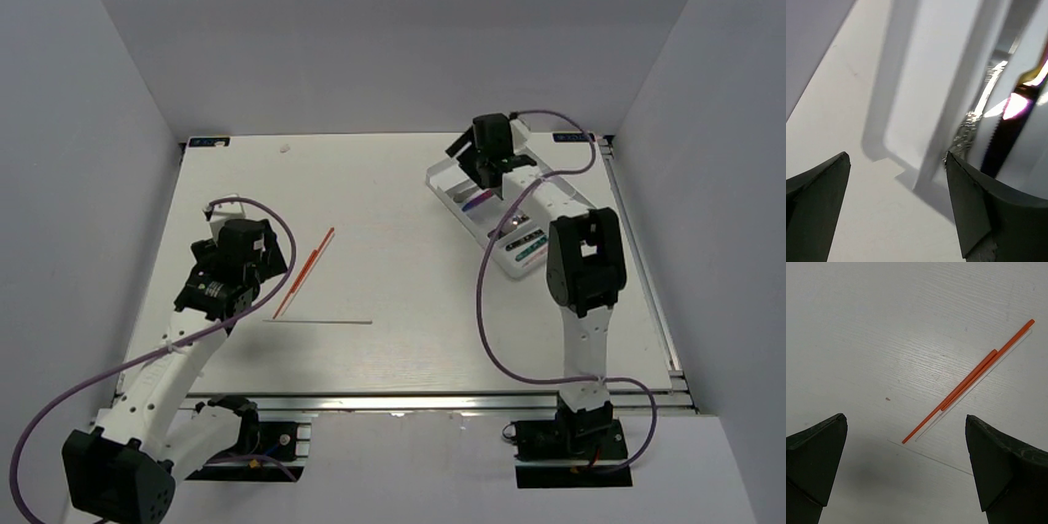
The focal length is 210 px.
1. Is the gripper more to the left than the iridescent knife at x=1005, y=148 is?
yes
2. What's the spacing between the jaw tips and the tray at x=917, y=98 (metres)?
0.097 metres
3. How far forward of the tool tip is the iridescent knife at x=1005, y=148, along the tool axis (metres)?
0.023 metres
